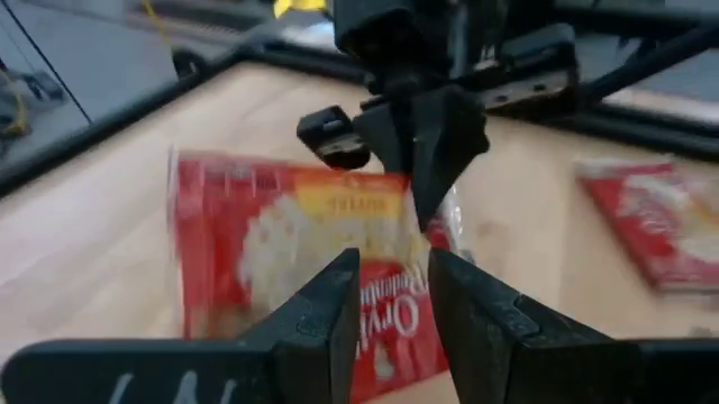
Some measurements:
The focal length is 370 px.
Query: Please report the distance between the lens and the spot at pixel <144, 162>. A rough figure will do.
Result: 17 in
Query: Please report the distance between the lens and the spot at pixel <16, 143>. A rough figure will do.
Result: 79 in
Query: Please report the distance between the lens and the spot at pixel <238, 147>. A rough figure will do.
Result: 17 in
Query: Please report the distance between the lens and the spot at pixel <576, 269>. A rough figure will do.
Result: 12 in
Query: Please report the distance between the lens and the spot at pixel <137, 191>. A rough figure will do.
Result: 15 in
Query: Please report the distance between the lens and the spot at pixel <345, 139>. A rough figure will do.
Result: 10 in
